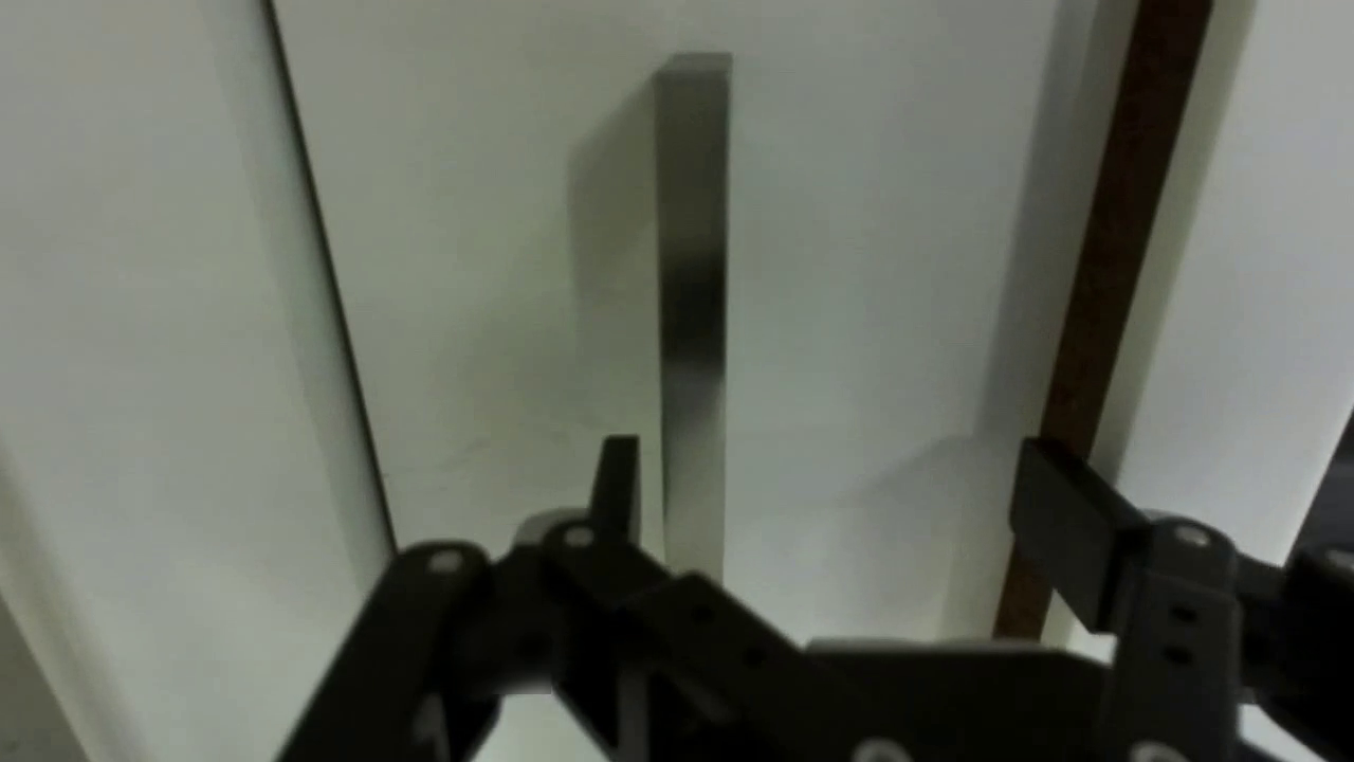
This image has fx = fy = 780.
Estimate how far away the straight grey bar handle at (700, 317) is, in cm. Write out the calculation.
Real size ≈ 1.3 cm
Opposite edges: (658, 317), (727, 318)
Size in pixels = √((727 − 658)² + (318 − 317)²) = 69 px
Distance = focal length × real size ÷ size in pixels = 780 × 1.3 ÷ 69 = 14.7 cm
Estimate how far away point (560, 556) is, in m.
0.113
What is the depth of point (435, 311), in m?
0.171
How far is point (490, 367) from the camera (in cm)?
17.6
